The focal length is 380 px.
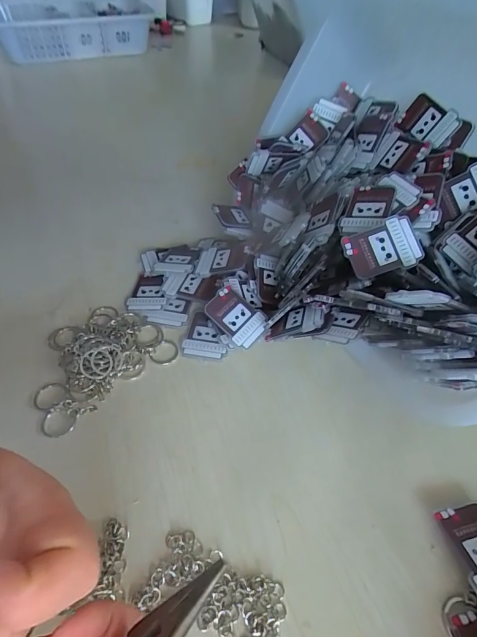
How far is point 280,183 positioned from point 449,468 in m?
0.291

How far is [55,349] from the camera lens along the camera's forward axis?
1.065 ft

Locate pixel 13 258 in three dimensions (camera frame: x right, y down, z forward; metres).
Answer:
(-0.396, -0.106, 0.663)

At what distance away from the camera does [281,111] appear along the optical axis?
1.270 feet

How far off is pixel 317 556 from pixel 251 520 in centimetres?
4.5

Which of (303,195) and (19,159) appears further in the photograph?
(19,159)

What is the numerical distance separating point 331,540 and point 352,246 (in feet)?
0.677

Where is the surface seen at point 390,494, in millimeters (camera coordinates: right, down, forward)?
(101, 117, 252)

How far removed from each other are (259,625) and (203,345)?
0.194 m

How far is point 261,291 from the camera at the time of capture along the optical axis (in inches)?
13.50

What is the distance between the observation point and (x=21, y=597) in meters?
0.109

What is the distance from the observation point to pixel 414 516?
243mm

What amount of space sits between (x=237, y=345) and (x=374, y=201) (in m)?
0.166

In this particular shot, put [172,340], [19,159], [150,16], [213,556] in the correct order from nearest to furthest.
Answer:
[213,556], [172,340], [19,159], [150,16]

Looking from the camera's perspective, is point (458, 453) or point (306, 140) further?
point (306, 140)

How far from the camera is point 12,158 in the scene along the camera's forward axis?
552 mm

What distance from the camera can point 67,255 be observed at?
665 millimetres

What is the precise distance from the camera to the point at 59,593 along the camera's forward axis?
11.6cm

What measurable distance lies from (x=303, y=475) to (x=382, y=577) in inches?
2.78

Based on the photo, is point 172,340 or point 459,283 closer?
point 459,283

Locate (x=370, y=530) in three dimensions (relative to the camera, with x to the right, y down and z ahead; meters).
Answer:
(0.084, 0.135, 0.240)

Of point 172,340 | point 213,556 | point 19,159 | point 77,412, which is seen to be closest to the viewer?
point 213,556

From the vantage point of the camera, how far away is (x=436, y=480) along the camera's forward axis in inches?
10.04
